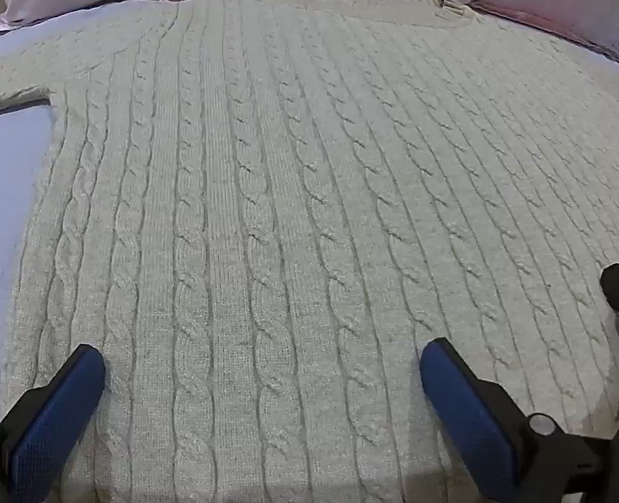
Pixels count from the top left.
[request] Between point x=505, y=258 and point x=472, y=423, which is further from where the shot was taken?
[A] point x=505, y=258
[B] point x=472, y=423
[reply] A
[request] How far is point x=331, y=32 from point x=155, y=452?
[A] 16.2 centimetres
[B] 9.8 centimetres
[C] 26.9 centimetres
[reply] C
[request] closer to camera: point x=155, y=452 or point x=90, y=60?
[A] point x=155, y=452
[B] point x=90, y=60
[reply] A
[request] Could you work out the distance between point x=402, y=191 and point x=472, y=423?
[A] 5.3 centimetres
[B] 9.7 centimetres
[C] 17.8 centimetres
[D] 32.5 centimetres
[reply] B
[request] Of the two, point x=457, y=102 and point x=331, y=32, which is closest to the camera?
[A] point x=331, y=32
[B] point x=457, y=102
[reply] B
[request] Range to point x=402, y=191?
[A] 26.3 centimetres
[B] 15.1 centimetres
[C] 45.6 centimetres
[reply] B
